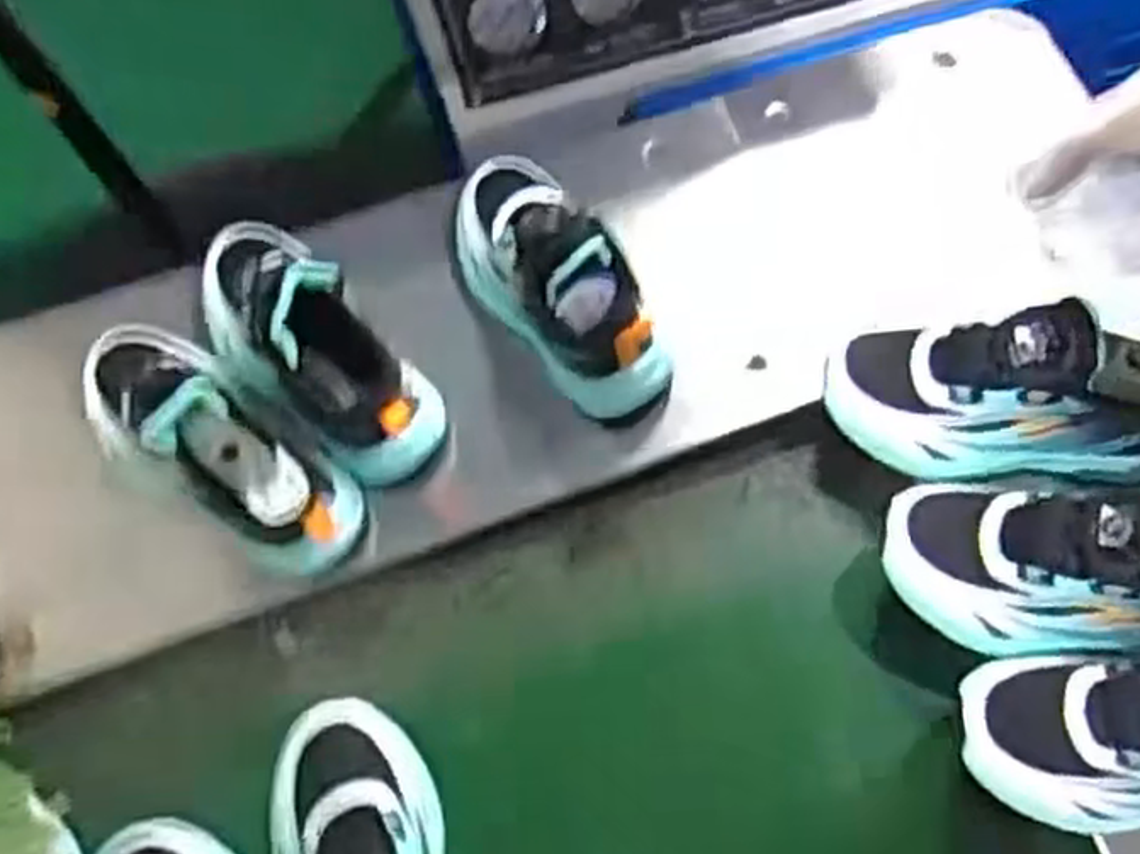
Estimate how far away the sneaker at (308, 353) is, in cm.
71.6
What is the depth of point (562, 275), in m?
0.699
